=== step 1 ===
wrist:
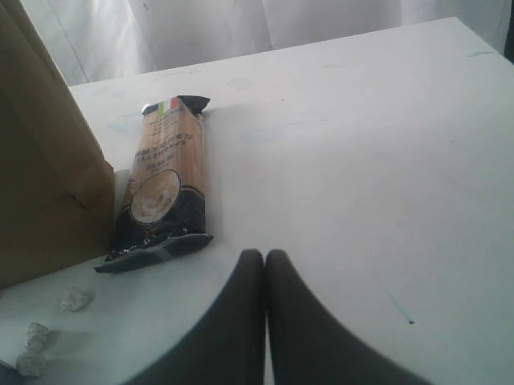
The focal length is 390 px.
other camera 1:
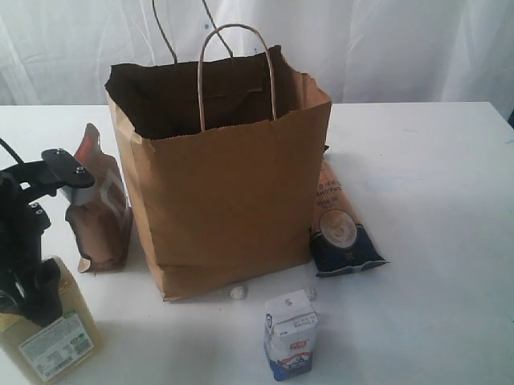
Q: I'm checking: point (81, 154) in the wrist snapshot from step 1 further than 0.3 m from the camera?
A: Yes.
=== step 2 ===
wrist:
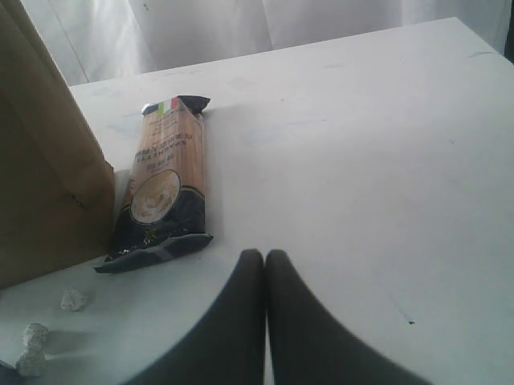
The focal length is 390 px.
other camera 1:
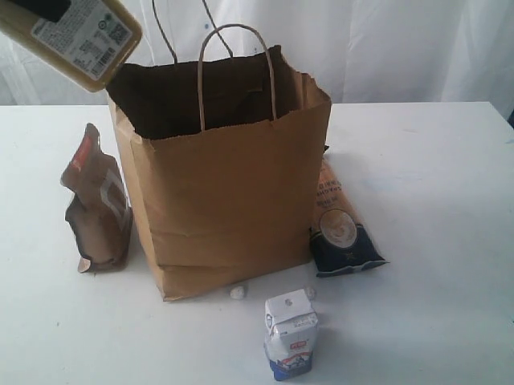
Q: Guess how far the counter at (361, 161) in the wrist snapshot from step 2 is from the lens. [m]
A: Approx. 0.398 m.
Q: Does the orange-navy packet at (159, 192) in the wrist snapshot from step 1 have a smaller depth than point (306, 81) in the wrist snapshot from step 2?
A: Yes.
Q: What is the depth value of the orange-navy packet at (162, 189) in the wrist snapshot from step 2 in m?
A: Approx. 0.375 m.
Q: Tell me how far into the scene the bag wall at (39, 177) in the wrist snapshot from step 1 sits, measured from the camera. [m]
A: Approx. 0.319 m.
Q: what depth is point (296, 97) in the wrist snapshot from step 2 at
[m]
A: Approx. 0.531 m.
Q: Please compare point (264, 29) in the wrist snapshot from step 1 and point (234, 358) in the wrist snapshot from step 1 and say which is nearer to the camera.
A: Point (234, 358) in the wrist snapshot from step 1.
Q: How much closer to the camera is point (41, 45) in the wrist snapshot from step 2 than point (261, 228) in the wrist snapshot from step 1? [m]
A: 0.055 m.
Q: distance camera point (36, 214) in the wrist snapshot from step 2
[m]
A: Approx. 0.318 m.
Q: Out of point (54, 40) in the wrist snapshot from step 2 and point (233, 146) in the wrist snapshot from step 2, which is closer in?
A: Point (233, 146) in the wrist snapshot from step 2.
